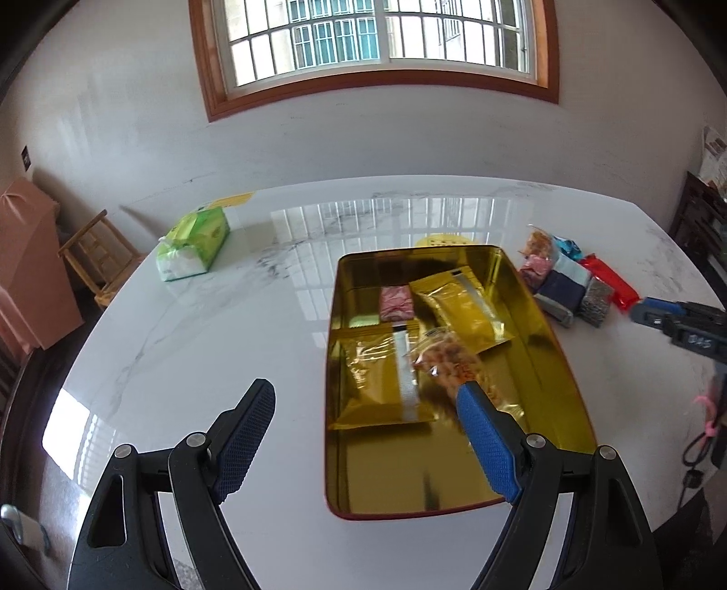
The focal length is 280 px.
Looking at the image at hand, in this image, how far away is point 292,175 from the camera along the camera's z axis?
3.536 feet

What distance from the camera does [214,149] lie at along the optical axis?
0.962 meters

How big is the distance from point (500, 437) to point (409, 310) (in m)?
0.184

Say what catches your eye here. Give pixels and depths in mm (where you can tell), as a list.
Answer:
- barred window (376, 41)
- pinkish cabinet (32, 268)
- wooden chair (97, 253)
- green tissue pack (193, 245): 356 mm

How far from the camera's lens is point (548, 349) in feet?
0.621

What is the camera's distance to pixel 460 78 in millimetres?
769

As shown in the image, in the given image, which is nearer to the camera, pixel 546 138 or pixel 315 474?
pixel 315 474

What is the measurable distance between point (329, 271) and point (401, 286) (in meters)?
0.099

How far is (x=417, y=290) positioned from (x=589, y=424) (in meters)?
0.198

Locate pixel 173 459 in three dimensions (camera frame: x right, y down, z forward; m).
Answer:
(-0.054, 0.043, 0.056)

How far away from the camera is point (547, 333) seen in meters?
0.192

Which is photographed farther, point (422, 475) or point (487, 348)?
point (487, 348)

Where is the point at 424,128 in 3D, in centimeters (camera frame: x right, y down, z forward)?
(24.3, -71.5, 93.5)

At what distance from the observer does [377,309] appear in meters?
0.286

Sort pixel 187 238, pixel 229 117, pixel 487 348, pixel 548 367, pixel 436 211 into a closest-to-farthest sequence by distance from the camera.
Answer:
pixel 548 367 → pixel 487 348 → pixel 187 238 → pixel 436 211 → pixel 229 117

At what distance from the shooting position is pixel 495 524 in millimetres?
133

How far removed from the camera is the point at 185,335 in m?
0.292

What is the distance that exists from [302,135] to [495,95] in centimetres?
81.4
